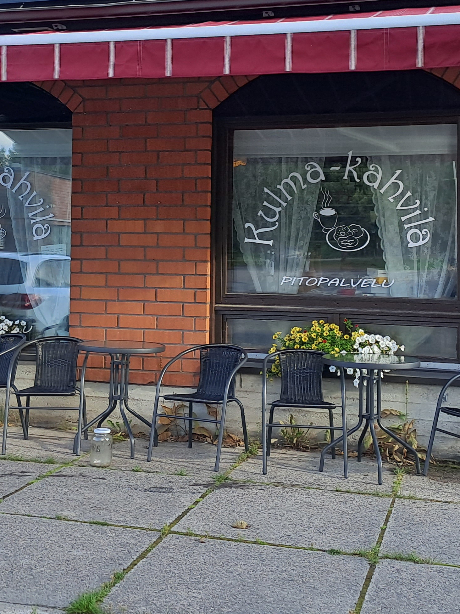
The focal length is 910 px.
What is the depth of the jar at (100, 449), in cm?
579.8
